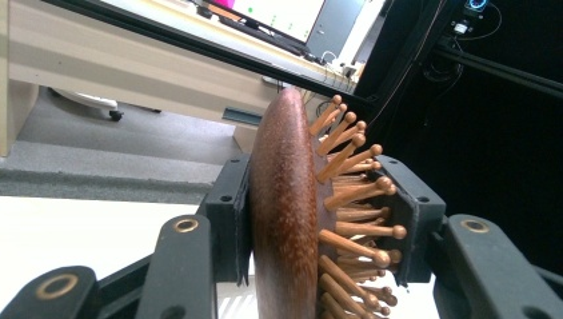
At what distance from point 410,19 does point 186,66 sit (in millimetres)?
936

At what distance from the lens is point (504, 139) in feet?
3.513

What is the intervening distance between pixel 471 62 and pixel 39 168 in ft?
5.710

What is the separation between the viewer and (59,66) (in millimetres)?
1043

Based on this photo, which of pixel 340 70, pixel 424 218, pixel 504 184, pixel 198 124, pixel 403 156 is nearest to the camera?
pixel 424 218

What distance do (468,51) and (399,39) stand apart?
0.947 ft

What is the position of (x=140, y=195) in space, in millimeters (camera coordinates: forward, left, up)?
(1237, 603, -155)

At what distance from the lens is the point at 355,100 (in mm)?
1268

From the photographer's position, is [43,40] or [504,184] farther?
[504,184]

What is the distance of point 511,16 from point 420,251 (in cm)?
142.5

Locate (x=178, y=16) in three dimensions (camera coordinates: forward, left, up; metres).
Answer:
(1.077, 0.386, 0.533)

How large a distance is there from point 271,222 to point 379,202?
4.1 cm

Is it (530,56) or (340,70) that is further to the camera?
(340,70)

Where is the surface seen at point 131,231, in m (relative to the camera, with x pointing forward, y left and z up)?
(0.312, 0.163, -0.078)

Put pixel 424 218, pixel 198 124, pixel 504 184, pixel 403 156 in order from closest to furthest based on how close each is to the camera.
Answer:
pixel 424 218 < pixel 504 184 < pixel 403 156 < pixel 198 124

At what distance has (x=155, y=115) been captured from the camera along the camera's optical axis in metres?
1.896

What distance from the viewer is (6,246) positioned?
0.243 metres

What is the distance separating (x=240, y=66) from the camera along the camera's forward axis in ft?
3.148

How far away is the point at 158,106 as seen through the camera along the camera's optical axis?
50.06 inches

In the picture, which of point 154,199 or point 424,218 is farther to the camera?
point 154,199

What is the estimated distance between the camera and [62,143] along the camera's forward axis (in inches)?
51.08

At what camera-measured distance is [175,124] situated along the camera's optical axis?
1.906 meters
